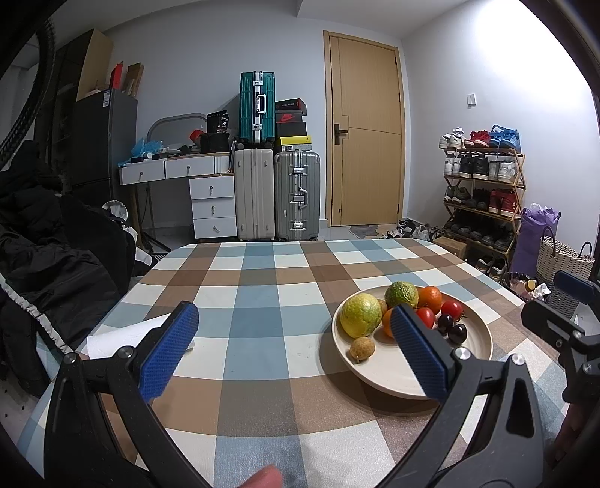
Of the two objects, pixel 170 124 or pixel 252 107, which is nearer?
pixel 252 107

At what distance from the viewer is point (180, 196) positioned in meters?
2.01

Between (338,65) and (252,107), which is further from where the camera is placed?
(338,65)

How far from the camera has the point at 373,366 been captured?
7.74 inches

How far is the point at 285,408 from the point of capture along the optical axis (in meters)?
0.16

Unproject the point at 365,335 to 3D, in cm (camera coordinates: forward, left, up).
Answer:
(22.9, -7.9, -11.1)

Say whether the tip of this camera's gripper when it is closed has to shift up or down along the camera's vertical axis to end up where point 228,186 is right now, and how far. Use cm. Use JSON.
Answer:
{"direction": "up", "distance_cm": 39.8}

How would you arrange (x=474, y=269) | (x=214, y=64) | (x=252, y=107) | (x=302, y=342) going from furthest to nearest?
1. (x=214, y=64)
2. (x=252, y=107)
3. (x=474, y=269)
4. (x=302, y=342)

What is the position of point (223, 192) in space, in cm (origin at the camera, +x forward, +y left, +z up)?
(166.6, 53.2, 32.3)

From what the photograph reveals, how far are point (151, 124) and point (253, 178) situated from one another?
1334 mm

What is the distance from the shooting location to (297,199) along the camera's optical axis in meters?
1.75

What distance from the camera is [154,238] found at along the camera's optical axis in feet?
6.43

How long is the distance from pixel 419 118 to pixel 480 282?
7.853 feet

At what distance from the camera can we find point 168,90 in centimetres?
172.2

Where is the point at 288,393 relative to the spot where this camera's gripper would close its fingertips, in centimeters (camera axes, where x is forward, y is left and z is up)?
(4.4, 0.5, -11.0)

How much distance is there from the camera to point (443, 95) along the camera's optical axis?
61.73 inches

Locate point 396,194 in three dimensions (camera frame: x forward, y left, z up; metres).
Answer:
(2.446, -1.175, 0.471)

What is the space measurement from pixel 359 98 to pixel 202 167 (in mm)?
1729

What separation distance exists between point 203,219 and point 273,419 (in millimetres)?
1730

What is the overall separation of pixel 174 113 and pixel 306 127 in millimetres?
1330

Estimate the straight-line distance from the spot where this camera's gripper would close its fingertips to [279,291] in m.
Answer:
0.23

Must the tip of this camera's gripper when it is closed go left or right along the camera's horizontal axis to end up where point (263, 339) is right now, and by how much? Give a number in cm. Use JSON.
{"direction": "left", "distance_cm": 3.5}

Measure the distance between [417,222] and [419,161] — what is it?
683mm

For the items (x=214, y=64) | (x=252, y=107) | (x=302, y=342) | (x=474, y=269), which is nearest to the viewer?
(x=302, y=342)

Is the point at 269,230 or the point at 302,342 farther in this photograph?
the point at 269,230

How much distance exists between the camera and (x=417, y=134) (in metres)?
2.12

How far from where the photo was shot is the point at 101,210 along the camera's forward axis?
2.194 feet
